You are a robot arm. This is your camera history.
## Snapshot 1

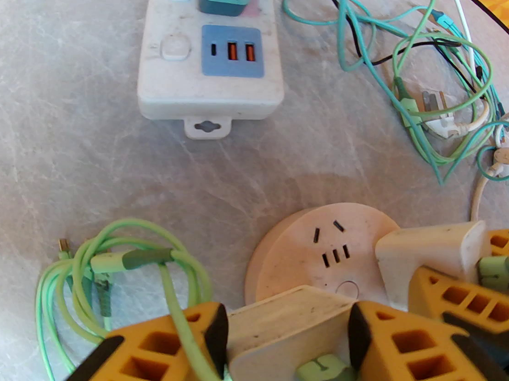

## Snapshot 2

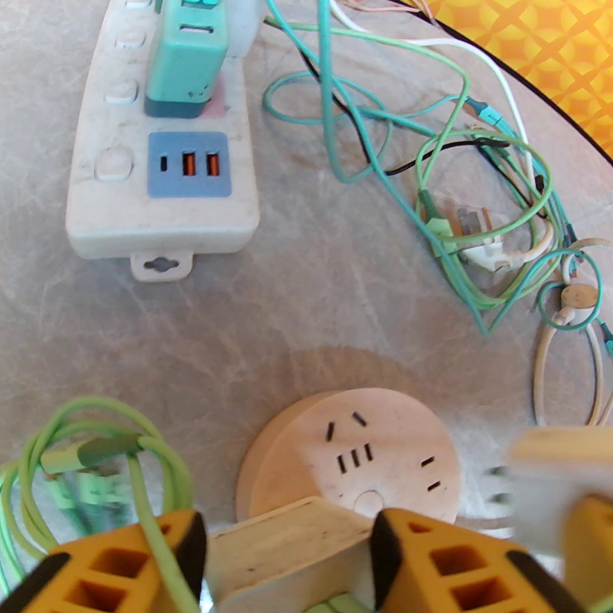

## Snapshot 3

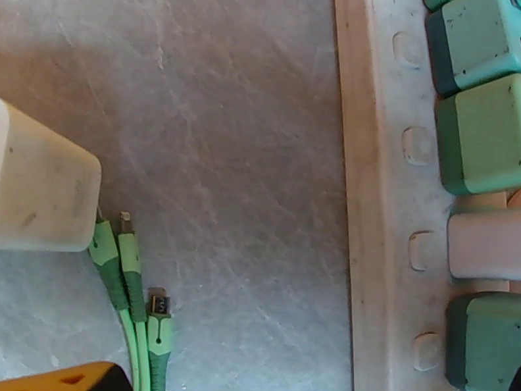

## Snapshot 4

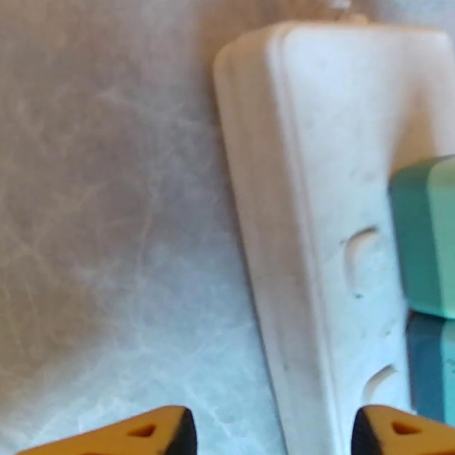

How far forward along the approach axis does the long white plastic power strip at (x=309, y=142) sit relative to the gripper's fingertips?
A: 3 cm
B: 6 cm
A

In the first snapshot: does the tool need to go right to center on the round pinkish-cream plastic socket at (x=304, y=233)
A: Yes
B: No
A

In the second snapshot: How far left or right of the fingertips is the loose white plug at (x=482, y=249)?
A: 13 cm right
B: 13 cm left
A

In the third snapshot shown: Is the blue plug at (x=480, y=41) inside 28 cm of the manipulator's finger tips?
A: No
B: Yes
B

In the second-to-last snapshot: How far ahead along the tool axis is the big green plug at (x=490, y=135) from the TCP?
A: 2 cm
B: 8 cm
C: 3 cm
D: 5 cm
B

